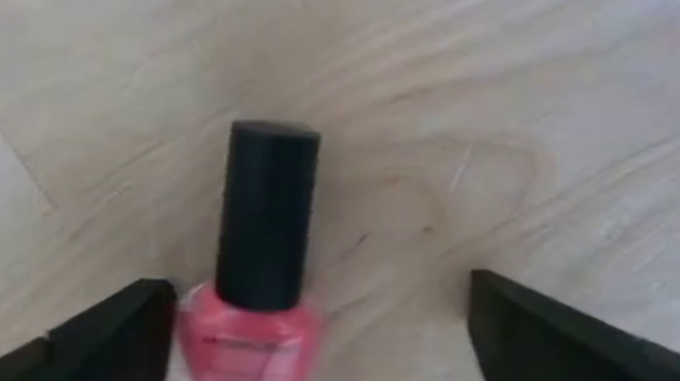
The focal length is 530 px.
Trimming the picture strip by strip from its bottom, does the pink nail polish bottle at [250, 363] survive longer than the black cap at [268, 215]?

no

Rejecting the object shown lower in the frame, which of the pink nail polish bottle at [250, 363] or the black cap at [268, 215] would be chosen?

the black cap

